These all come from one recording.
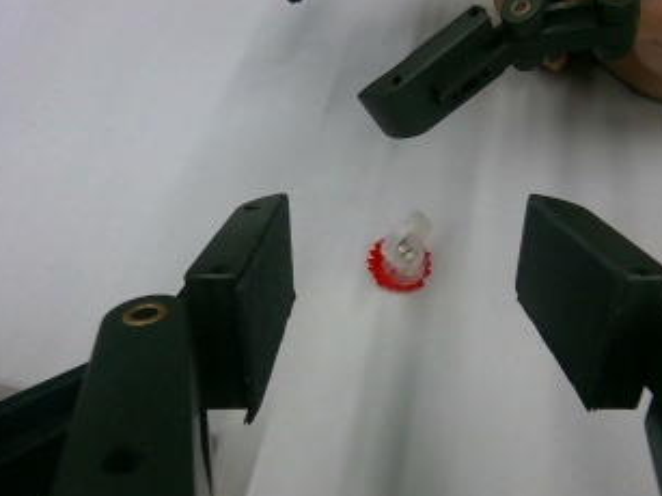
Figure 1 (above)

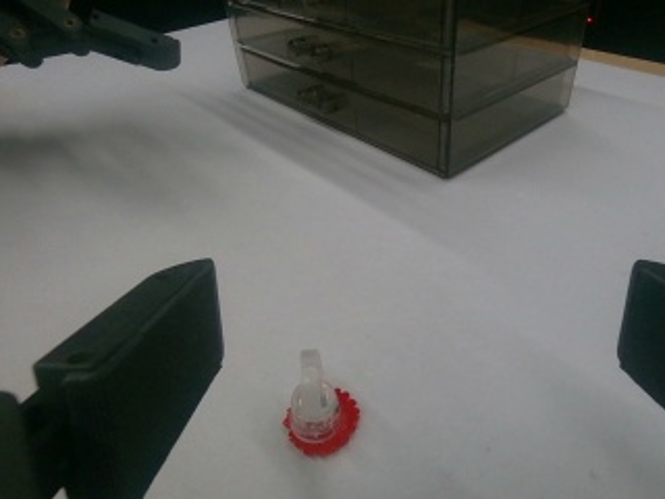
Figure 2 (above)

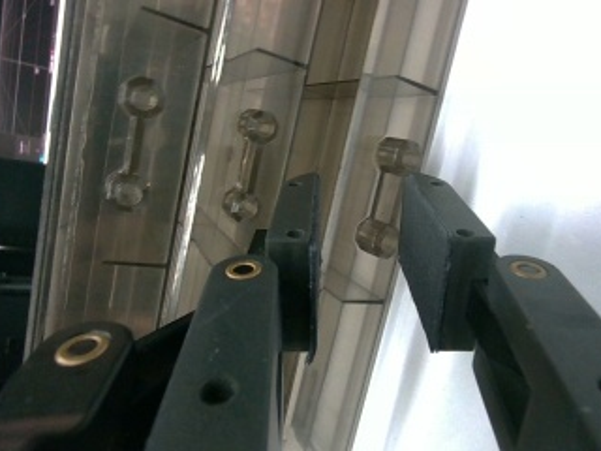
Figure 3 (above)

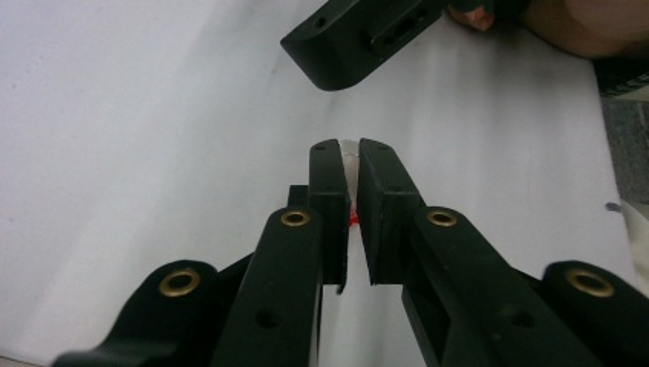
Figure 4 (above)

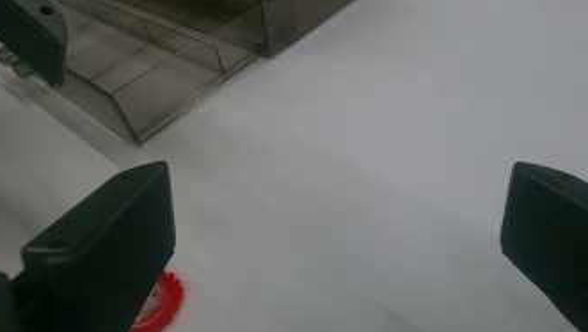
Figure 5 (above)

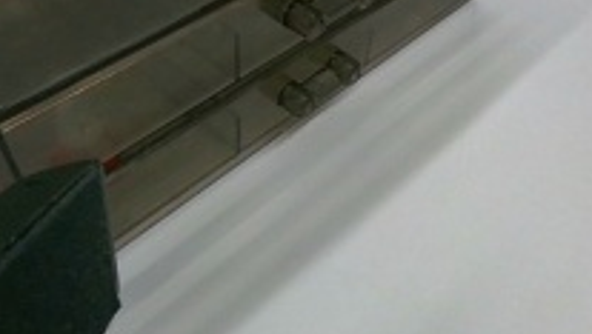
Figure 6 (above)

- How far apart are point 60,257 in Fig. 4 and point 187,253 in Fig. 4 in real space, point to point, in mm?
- 49mm
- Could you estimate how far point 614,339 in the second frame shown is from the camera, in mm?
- 159mm
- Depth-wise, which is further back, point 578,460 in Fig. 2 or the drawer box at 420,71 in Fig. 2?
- the drawer box at 420,71 in Fig. 2
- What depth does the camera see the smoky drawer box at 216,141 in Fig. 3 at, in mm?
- 128mm
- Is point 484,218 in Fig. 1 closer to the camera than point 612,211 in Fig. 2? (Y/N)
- Y
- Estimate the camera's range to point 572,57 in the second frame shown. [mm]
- 280mm
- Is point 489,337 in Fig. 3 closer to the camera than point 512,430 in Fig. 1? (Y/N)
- Y
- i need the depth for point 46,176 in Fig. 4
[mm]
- 142mm
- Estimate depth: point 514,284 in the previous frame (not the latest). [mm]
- 131mm
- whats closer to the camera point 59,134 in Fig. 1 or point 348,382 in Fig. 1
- point 348,382 in Fig. 1
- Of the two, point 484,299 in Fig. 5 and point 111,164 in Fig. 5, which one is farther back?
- point 111,164 in Fig. 5
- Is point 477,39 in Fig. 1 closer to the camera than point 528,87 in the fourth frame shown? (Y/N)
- Y
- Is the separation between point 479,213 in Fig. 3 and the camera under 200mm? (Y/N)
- Y
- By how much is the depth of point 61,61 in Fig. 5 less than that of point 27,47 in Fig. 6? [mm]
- 25mm
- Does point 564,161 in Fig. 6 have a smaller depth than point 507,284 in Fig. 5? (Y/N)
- N
